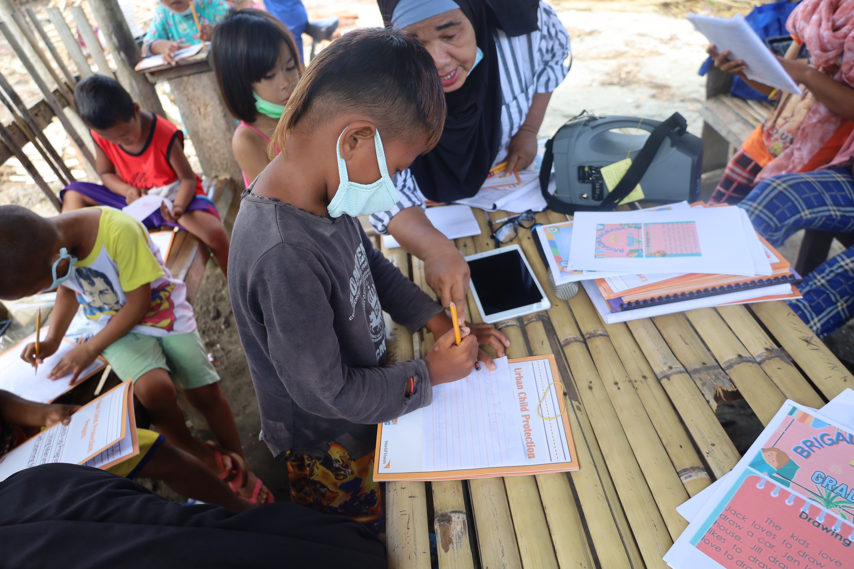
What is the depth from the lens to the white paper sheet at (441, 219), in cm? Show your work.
Edge pixels: (381, 235), (476, 220)
Real size across the view ~ 31.9 cm
Size in the image = sqrt((476 - 381)**2 + (235 - 220)**2) = 96 px
Focal length ~ 460 px
Depth = focal length * real size / size in the image = 460 * 31.9 / 96 = 152.9 cm
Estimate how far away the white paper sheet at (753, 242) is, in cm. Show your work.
Edge pixels: (744, 210), (761, 275)
Real size across the view ~ 16.5 cm
Size in the image = sqrt((761 - 744)**2 + (275 - 210)**2) = 67 px
Depth = focal length * real size / size in the image = 460 * 16.5 / 67 = 113.3 cm
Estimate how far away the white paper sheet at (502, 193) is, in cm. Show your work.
Edge pixels: (462, 204), (537, 173)
Real size across the view ~ 28.2 cm
Size in the image = sqrt((537 - 462)**2 + (204 - 173)**2) = 81 px
Depth = focal length * real size / size in the image = 460 * 28.2 / 81 = 160.1 cm
